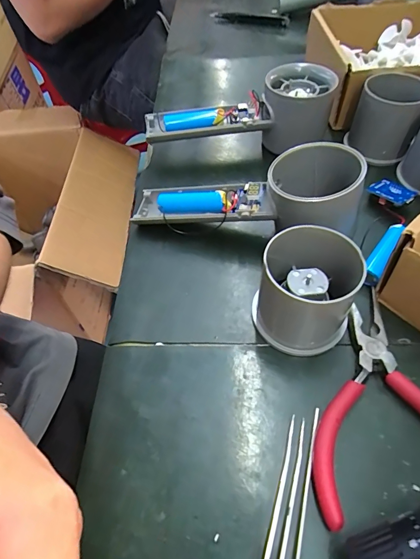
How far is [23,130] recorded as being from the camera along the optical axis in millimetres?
989

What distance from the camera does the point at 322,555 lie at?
15.4 cm

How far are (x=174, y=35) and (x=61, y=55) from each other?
0.38m

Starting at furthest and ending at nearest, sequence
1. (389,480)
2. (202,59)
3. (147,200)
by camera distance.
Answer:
(202,59)
(147,200)
(389,480)

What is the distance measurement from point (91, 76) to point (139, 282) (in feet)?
2.38

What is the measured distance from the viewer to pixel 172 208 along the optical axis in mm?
257

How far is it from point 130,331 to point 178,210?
94mm

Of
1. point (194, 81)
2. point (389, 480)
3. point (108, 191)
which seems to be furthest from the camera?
point (108, 191)

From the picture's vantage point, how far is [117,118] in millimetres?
835

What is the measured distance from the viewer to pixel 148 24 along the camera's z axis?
75.5cm

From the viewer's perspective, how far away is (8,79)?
110.2 cm

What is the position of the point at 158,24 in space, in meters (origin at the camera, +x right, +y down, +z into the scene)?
(-0.114, -0.567, 0.783)

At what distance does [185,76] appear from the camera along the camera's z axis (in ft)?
1.29

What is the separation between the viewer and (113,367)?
0.20 meters

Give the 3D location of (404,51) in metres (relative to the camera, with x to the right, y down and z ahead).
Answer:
(0.189, -0.222, 0.341)

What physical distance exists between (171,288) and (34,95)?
1414 mm

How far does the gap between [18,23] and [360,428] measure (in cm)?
97.1

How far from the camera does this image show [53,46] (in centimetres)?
72.8

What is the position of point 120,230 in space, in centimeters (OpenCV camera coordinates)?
(-21.4, -11.7, 84.3)

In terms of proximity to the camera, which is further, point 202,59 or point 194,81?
point 202,59

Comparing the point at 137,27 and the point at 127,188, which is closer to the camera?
the point at 137,27

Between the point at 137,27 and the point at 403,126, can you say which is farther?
the point at 137,27

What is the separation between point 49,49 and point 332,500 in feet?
3.01
